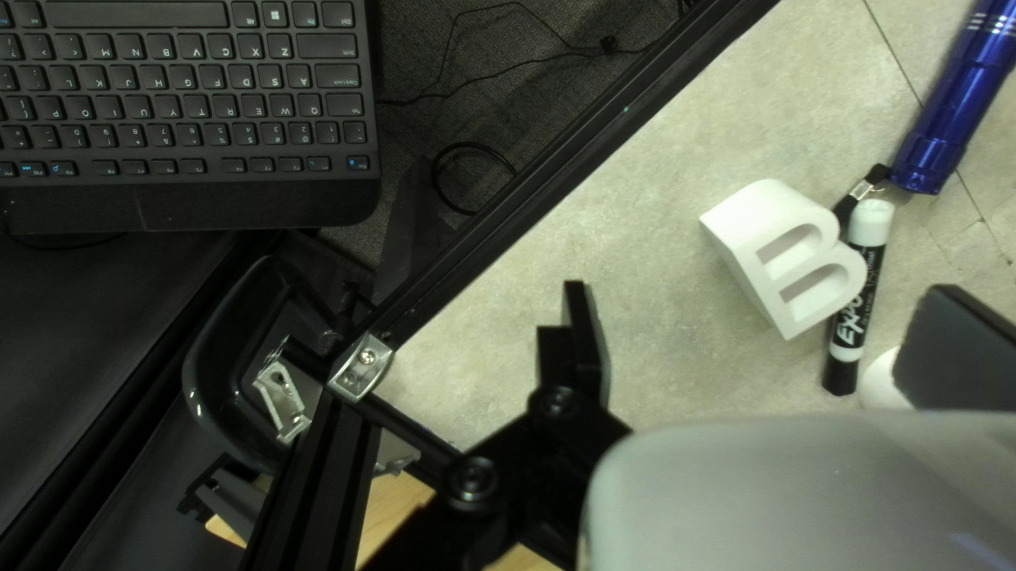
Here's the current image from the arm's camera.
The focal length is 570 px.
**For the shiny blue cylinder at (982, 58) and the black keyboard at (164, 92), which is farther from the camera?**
the black keyboard

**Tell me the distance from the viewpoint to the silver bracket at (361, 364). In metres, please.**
approx. 0.311 metres

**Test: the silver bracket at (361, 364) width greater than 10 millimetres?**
yes

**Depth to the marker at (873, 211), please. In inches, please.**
approx. 10.9 inches

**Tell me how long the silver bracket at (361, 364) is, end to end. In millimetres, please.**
approx. 38 millimetres

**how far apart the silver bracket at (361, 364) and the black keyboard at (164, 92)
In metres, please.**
approx. 0.255 metres

